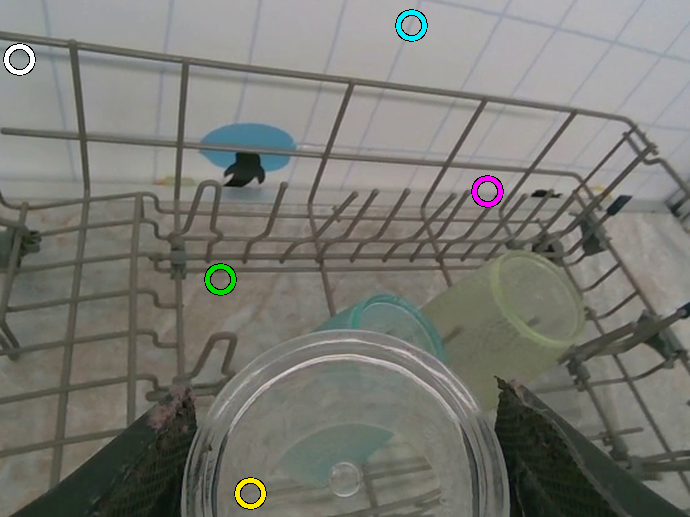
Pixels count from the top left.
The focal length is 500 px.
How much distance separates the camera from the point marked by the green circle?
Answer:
0.400 meters
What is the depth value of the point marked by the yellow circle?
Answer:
0.098 meters
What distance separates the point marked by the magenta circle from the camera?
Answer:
0.602 meters
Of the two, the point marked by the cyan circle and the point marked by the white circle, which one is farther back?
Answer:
the point marked by the cyan circle
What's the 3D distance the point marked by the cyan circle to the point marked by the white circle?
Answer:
0.301 meters
